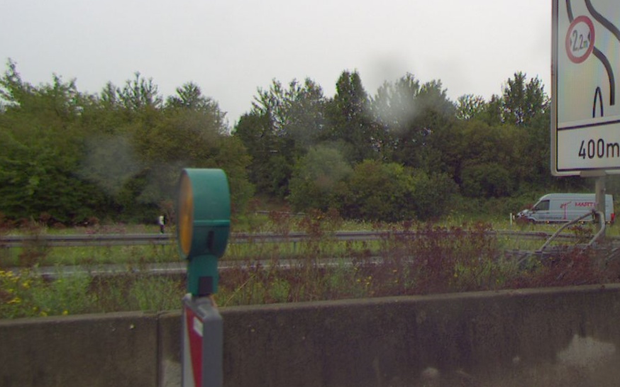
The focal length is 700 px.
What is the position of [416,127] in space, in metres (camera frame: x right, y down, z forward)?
(9.27, -5.51, 59.39)

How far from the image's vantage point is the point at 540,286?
4368 millimetres

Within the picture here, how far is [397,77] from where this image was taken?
6077 centimetres

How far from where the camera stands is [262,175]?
6532 centimetres

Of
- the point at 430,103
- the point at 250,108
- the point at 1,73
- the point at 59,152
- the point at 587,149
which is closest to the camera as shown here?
the point at 587,149

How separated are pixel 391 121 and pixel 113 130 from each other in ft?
99.9

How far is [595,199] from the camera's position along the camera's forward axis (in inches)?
1806

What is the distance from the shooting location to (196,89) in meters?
74.2

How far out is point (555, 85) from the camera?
6.22 m

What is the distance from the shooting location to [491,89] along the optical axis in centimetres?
6465

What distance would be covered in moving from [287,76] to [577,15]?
60888mm

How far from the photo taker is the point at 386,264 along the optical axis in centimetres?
440

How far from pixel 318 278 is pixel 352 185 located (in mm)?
35525

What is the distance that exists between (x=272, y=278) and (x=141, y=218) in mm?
31050

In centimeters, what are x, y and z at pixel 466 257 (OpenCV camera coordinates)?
(112, 44, 491)

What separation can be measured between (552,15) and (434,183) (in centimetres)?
3391

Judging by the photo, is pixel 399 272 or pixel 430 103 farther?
pixel 430 103

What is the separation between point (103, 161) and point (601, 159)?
30.5 meters

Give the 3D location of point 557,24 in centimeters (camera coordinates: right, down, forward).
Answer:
(230, -151, 622)

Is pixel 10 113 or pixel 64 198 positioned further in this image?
pixel 10 113

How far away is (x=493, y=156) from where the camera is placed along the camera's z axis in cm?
5970

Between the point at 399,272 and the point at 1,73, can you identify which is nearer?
the point at 399,272

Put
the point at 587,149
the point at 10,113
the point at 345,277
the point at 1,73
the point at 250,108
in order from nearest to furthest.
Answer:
the point at 345,277
the point at 587,149
the point at 1,73
the point at 10,113
the point at 250,108
